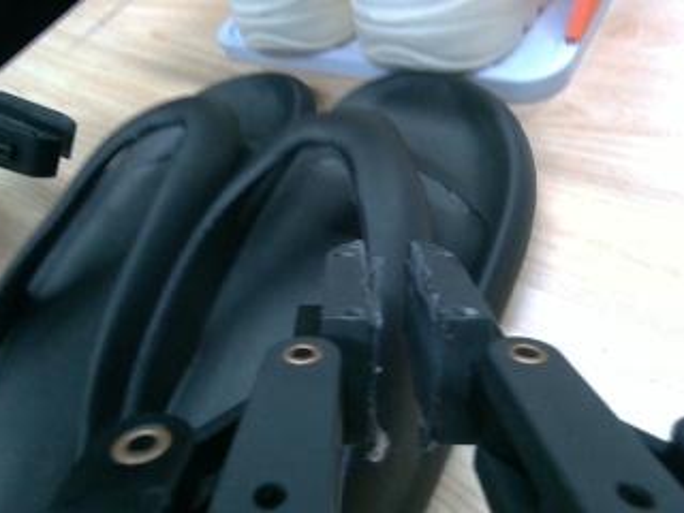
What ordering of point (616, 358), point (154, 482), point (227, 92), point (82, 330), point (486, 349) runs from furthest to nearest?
point (227, 92)
point (82, 330)
point (616, 358)
point (486, 349)
point (154, 482)

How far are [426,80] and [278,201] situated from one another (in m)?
0.094

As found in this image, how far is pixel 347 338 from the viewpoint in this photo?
0.254ft

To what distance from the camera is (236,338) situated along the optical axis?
179 mm

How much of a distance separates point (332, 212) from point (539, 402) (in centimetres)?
14.2

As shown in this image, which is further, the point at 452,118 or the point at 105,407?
the point at 452,118

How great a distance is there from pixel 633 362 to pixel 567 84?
139 mm

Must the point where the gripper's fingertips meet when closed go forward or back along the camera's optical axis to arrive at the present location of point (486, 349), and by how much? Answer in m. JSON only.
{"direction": "back", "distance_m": 0.038}

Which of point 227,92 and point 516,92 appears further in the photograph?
point 227,92

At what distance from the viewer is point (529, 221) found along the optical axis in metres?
0.172

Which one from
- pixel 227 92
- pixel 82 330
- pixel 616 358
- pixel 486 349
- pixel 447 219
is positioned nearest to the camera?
pixel 486 349

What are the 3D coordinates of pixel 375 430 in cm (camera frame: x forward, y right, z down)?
(8.3, 0.6, 3.1)

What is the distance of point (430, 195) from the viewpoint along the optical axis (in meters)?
0.193

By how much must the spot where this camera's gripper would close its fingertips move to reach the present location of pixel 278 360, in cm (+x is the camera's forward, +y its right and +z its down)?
(-4.2, -2.0, 0.9)

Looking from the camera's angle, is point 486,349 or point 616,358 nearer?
point 486,349

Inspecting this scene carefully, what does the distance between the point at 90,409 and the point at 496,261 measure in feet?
0.505

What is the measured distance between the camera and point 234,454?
5.3 cm

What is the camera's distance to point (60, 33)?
1.497ft

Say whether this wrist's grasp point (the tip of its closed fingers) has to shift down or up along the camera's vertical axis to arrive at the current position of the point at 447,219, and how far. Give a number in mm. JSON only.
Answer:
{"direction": "up", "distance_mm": 21}

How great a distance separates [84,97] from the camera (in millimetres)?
370

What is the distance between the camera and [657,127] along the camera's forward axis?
0.195m

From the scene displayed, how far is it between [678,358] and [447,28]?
160 mm

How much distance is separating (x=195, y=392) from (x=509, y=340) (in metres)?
0.135

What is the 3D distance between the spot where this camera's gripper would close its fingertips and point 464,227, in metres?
0.078

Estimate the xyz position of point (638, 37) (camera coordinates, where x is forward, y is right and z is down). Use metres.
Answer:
(0.225, 0.146, -0.108)

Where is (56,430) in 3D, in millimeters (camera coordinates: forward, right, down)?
(186, -114, 70)

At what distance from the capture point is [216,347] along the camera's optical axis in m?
0.180
